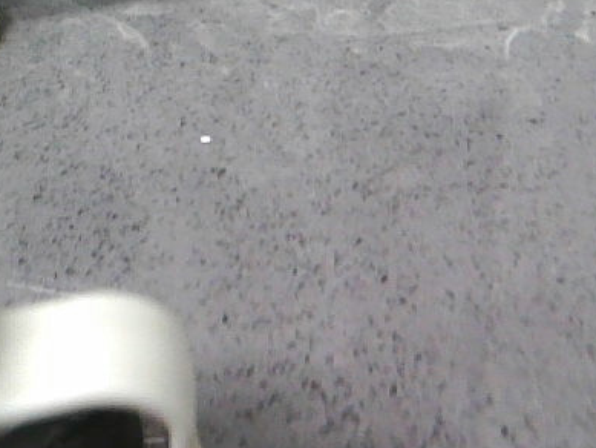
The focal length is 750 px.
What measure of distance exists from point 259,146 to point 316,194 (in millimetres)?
38

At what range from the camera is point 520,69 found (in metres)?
0.311

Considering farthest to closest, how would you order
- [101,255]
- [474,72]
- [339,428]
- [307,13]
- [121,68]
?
[307,13], [121,68], [474,72], [101,255], [339,428]

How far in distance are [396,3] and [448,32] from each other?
0.137 ft

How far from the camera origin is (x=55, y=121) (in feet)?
1.014

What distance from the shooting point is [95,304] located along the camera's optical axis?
0.108m

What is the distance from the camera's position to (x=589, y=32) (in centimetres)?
33.2

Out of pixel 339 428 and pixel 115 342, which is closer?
pixel 115 342

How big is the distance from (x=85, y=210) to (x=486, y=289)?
0.448 ft

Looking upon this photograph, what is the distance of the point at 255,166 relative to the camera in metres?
0.274

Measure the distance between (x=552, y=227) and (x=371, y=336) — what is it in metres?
0.072

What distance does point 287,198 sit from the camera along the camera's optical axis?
258 millimetres

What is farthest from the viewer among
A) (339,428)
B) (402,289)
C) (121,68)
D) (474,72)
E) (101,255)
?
(121,68)

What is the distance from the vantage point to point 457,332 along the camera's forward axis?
20.5cm

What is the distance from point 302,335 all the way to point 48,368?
0.116 m

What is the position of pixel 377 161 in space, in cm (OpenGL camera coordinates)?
(2.9, 2.2, -27.0)

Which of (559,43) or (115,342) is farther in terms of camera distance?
(559,43)

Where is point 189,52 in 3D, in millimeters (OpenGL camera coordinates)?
(-49, 78, -348)

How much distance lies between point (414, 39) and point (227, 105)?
0.095 meters

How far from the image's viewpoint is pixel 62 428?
0.308ft

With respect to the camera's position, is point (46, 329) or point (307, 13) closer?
point (46, 329)

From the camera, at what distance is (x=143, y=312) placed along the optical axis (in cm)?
11.0

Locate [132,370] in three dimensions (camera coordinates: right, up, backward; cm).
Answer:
(-2.1, -1.9, -10.2)
